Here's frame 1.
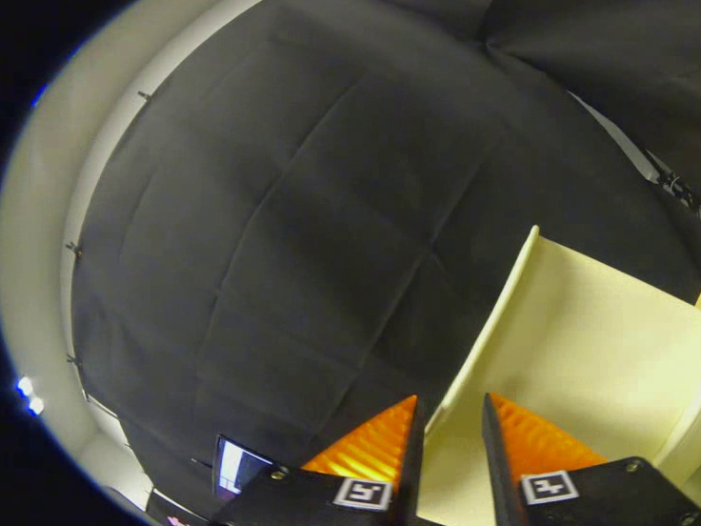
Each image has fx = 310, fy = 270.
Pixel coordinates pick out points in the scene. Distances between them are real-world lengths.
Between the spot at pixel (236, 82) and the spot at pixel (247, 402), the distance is 971 millimetres.
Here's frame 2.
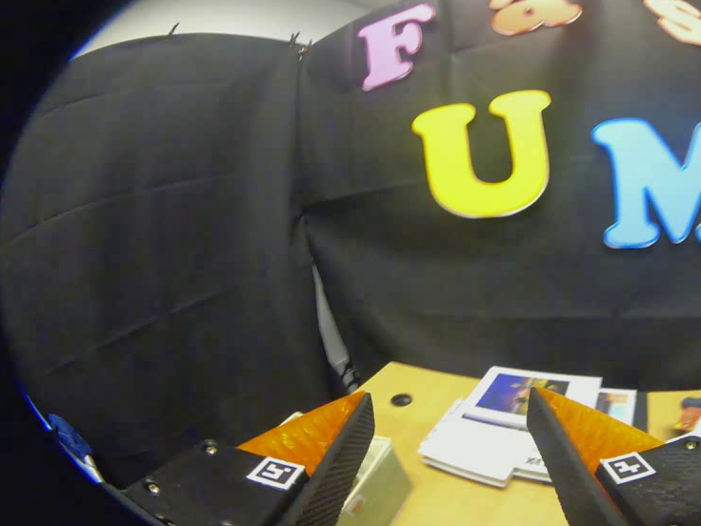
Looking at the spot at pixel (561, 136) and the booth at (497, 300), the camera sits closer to the spot at pixel (561, 136).
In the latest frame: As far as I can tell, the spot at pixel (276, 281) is 1066 millimetres from the camera.
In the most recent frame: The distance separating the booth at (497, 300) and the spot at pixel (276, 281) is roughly 719 millimetres.
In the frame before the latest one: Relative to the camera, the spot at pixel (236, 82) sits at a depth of 691 millimetres.
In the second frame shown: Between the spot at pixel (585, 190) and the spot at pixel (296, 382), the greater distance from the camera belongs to the spot at pixel (296, 382).
